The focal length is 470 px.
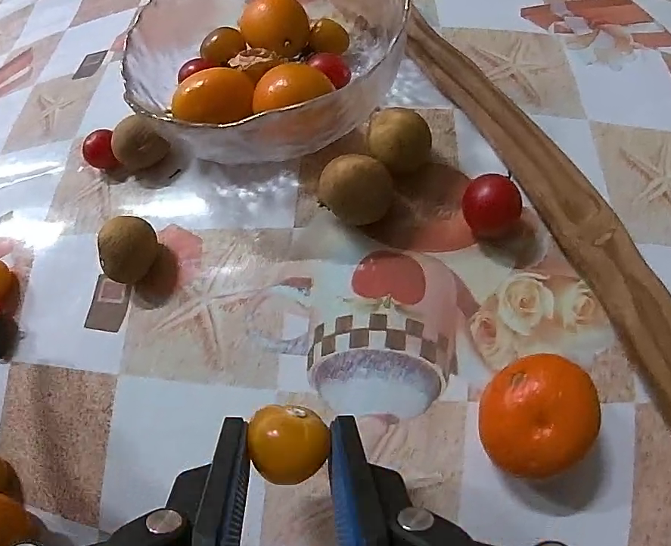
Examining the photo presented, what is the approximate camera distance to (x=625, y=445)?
0.13m

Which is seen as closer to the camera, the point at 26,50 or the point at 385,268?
the point at 385,268

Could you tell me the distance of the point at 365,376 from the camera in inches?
6.15

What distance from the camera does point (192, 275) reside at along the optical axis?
180 mm

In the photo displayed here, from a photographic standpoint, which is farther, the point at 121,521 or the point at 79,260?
the point at 79,260

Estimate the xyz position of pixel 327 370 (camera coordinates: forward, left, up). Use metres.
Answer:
(0.158, 0.002, -0.034)

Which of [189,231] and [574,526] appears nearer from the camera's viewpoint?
[574,526]

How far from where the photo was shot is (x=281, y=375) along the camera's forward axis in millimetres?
160

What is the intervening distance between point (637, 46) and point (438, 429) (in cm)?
23.6

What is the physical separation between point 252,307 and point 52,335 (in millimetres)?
95

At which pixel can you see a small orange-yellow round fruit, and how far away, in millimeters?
[288,444], 104 millimeters

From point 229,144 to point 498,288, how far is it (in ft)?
0.36

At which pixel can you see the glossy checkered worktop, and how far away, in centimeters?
(638,132), 18.1 centimeters

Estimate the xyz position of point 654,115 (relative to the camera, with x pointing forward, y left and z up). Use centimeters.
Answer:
(18.3, -16.1, 8.1)

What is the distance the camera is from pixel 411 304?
6.47 inches

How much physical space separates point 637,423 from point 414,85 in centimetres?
17.1

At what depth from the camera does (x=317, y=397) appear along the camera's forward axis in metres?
0.15

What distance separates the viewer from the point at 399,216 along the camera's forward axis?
0.586 ft

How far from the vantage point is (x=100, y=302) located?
18.1cm
